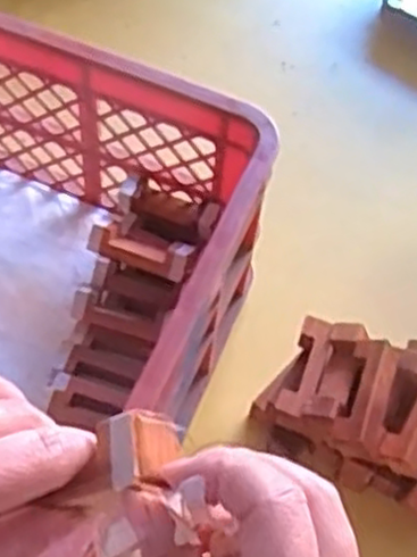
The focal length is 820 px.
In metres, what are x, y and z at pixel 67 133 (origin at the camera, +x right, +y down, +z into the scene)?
(-0.110, -0.113, 0.635)

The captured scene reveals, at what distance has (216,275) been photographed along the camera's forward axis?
488 mm

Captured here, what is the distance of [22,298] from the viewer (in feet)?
2.147

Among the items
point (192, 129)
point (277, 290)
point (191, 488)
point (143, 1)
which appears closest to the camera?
point (191, 488)

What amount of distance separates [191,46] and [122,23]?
0.256 ft

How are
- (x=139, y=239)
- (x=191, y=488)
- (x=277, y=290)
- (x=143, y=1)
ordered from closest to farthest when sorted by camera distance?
(x=191, y=488) → (x=139, y=239) → (x=277, y=290) → (x=143, y=1)

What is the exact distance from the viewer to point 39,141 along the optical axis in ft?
2.171

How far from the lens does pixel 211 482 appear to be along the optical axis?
247mm

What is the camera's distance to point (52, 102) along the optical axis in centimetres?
61.4

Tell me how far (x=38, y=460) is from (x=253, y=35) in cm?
65.9

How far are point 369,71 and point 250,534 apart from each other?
0.675m

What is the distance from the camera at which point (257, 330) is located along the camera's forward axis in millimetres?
705

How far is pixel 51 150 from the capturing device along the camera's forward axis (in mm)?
670

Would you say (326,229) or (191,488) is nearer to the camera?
(191,488)

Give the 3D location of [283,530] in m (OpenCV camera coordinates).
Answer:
(0.020, 0.065, 0.228)

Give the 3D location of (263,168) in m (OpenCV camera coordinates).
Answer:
(0.035, -0.071, 0.526)

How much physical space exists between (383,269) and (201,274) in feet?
1.010

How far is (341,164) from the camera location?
0.768 metres

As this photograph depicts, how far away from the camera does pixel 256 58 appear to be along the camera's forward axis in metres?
0.814

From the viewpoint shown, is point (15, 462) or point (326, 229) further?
point (326, 229)

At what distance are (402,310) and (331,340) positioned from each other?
174mm

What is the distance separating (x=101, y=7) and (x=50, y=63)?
0.287 meters

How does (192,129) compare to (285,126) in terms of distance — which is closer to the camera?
(192,129)
